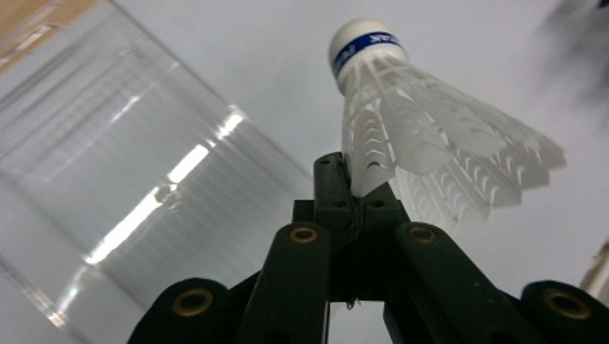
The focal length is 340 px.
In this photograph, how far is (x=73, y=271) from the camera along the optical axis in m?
0.26

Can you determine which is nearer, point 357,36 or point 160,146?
point 357,36

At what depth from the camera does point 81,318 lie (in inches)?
10.15

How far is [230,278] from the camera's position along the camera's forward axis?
27.1 centimetres

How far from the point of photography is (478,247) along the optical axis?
0.29 m

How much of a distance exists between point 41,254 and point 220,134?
6.60 inches

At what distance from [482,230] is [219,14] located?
0.31 meters

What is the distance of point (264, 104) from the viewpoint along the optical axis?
305mm

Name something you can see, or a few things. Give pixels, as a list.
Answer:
- clear box (124, 177)
- shuttlecock (417, 132)

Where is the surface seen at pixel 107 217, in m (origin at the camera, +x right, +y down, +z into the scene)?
(-0.159, 0.037, 0.274)

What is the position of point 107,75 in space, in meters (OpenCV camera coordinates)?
(-0.173, -0.085, 0.298)

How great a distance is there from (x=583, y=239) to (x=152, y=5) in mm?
455

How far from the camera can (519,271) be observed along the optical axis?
0.29 metres

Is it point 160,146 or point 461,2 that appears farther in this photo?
point 461,2

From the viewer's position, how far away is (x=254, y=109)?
303 mm

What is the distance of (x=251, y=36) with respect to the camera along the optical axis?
318mm

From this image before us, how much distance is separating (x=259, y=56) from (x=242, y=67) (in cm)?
1.9

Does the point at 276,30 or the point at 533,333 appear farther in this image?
the point at 276,30
